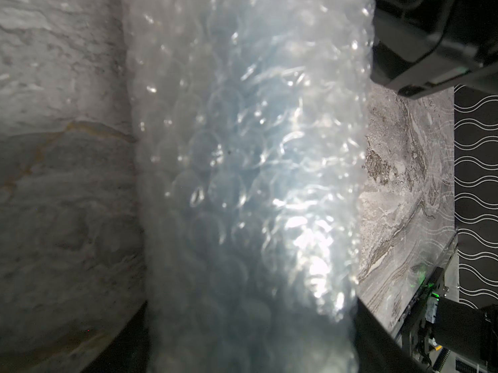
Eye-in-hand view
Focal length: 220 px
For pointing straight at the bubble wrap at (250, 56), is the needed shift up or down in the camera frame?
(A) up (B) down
(A) up

